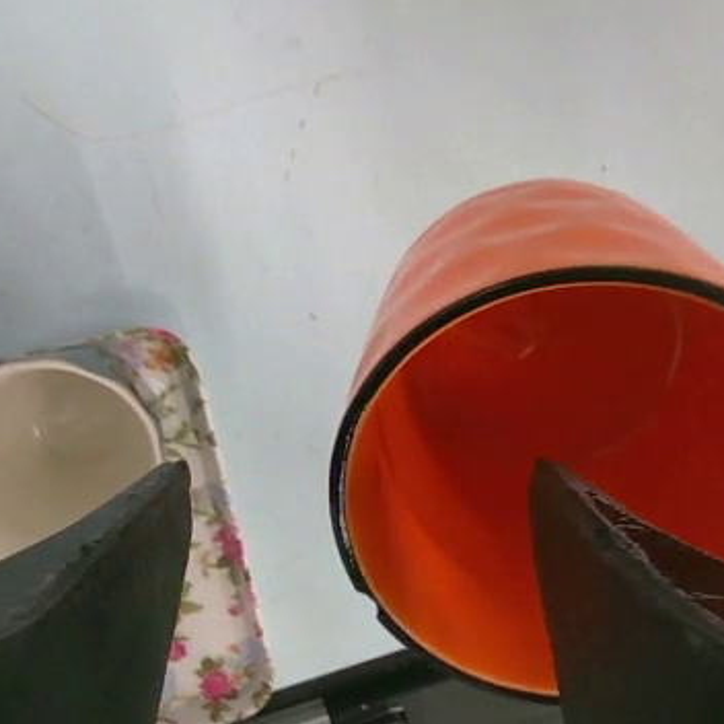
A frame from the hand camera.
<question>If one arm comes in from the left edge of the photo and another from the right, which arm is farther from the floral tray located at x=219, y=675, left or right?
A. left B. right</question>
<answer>B</answer>
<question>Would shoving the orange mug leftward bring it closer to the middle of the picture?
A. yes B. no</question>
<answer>A</answer>
